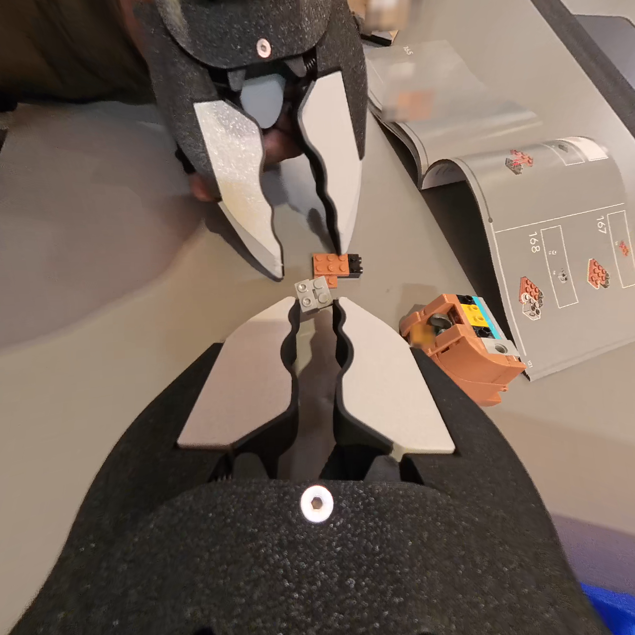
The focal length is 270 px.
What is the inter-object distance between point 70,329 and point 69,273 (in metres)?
0.039

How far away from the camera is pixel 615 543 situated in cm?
14.4

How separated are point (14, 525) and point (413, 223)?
292 mm

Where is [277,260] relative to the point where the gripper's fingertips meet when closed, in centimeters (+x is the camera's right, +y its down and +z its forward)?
(-2.4, -2.6, 1.7)

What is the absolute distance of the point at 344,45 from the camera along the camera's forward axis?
0.128 m

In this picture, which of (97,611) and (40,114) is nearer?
(97,611)

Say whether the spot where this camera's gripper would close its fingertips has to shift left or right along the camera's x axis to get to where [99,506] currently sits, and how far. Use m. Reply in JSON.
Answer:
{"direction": "left", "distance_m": 0.042}

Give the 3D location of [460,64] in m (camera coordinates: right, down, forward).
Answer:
(0.154, -0.271, 0.286)

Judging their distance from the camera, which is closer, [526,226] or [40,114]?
[526,226]

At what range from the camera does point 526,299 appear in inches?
6.97

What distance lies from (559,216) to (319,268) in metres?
0.170

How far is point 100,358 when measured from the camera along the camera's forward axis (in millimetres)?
156

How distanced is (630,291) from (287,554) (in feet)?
0.932

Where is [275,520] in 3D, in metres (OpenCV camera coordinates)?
(-0.007, 0.036, 0.047)

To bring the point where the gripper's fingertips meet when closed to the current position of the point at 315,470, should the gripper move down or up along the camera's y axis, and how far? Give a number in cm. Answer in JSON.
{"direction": "down", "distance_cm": 9.2}

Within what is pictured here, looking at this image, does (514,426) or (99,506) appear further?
(514,426)

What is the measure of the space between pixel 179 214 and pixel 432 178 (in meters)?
0.199

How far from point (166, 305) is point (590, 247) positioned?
29.4cm

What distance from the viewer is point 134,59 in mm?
200

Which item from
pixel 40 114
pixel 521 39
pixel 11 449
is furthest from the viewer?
pixel 521 39

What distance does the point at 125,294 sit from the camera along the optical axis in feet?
0.561

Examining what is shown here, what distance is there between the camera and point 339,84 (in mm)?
133

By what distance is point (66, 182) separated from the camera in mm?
197

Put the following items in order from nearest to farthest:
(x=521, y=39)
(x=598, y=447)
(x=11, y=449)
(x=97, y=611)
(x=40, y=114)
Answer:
(x=97, y=611)
(x=11, y=449)
(x=598, y=447)
(x=40, y=114)
(x=521, y=39)

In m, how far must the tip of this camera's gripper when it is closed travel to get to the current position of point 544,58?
0.427

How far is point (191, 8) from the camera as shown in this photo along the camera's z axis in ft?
0.342

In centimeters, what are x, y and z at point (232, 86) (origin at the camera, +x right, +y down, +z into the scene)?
(-3.8, -10.4, 12.0)
